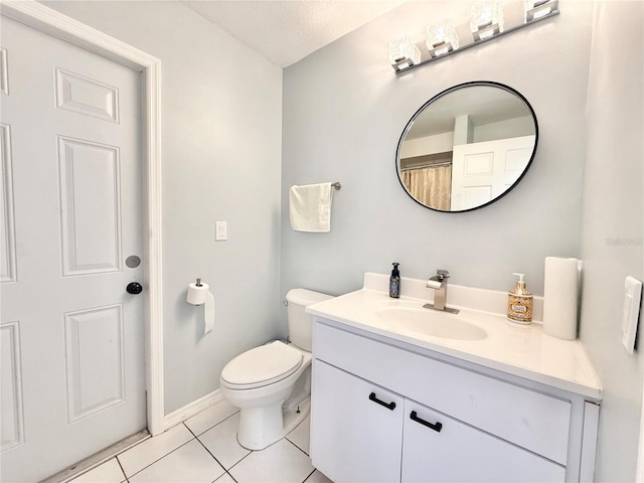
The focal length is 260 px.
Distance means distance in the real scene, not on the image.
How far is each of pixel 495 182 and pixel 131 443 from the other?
2178 mm

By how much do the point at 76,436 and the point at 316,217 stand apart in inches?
62.7

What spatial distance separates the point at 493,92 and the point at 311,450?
1775 mm

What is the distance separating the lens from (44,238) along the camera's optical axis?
1.07 meters

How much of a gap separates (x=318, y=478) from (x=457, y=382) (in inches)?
34.8

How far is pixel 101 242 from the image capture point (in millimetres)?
1218

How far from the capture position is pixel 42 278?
3.53ft

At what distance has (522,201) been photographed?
1.07m

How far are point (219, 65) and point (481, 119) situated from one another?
1.48m

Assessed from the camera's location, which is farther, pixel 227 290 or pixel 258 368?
pixel 227 290

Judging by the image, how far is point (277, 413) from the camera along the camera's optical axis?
139 cm

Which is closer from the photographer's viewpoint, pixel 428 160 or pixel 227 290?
pixel 428 160

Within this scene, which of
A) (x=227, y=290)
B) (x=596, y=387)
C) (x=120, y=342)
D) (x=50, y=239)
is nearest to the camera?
(x=596, y=387)

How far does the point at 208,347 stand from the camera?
5.24ft

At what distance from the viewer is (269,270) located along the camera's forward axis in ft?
6.31

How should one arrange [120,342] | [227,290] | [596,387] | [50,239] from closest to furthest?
[596,387] < [50,239] < [120,342] < [227,290]

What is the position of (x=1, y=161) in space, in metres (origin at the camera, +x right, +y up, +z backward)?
(-1.22, 0.30, -0.98)

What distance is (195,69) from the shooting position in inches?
56.8

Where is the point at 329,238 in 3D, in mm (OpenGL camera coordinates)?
(49, 16, -1669)

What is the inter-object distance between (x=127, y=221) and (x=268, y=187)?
2.86 ft

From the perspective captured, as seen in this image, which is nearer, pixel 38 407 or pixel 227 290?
pixel 38 407

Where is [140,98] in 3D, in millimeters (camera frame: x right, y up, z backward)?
(-925, 730, -1307)

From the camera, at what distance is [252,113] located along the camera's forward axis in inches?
68.1
